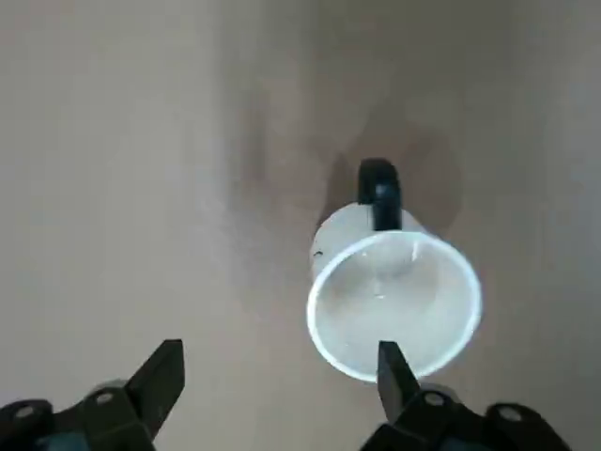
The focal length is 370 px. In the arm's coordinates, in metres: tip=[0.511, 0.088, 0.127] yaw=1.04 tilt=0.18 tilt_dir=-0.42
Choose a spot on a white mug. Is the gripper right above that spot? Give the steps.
White mug: pixel (391, 282)
Where the gripper would land: (290, 247)
Error right in the picture ≈ 0.078 m
Error up in the picture ≈ -0.030 m
Picture right, in the arm's axes = (cos(yaw), sin(yaw)) = (cos(1.04), sin(1.04)) = (0.506, 0.862)
Picture up, in the arm's axes = (-sin(yaw), cos(yaw)) = (-0.862, 0.506)
Move = error right × picture right + error up × picture up = 0.078 × (0.506, 0.862) + (-0.030) × (-0.862, 0.506) = (0.065, 0.052) m
New position = tip + move = (0.511, 0.088) + (0.065, 0.052) = (0.576, 0.140) m
Distance to move = √(0.065² + 0.052²) = 0.083 m
Lined up (within 0.02 m)? 0.083 ≥ 0.02, so no
